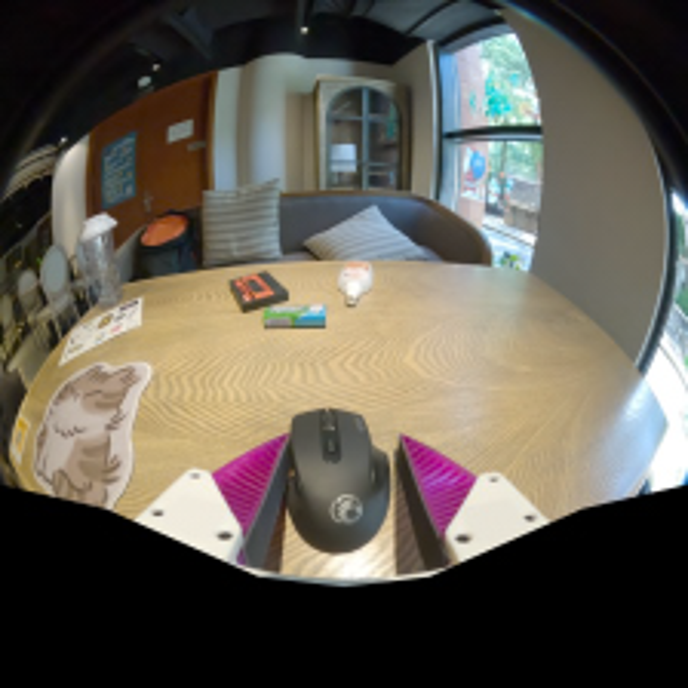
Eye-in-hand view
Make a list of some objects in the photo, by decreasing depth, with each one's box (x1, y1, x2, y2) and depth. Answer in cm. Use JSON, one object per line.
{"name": "wooden display cabinet", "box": [313, 77, 412, 190], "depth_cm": 172.6}
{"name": "gray sofa", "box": [117, 190, 491, 283], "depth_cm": 122.8}
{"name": "striped pillow", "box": [304, 206, 427, 261], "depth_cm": 121.2}
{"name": "striped pillow", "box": [203, 178, 283, 267], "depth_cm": 118.4}
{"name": "black trash bin", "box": [138, 212, 197, 280], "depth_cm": 102.4}
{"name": "black orange box", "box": [230, 270, 289, 313], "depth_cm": 42.5}
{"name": "white light bulb", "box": [347, 283, 362, 304], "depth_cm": 41.7}
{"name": "green blue small box", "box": [264, 304, 326, 329], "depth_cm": 35.1}

